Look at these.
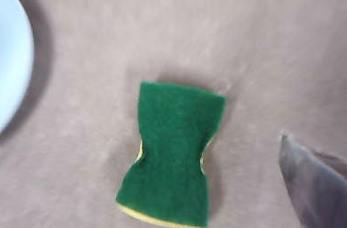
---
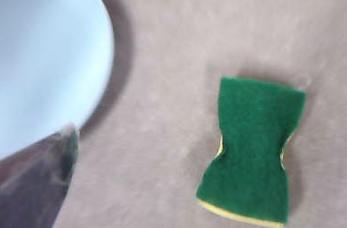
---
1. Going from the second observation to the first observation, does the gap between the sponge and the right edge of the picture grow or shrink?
grow
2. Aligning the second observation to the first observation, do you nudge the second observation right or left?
left
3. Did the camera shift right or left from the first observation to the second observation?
left
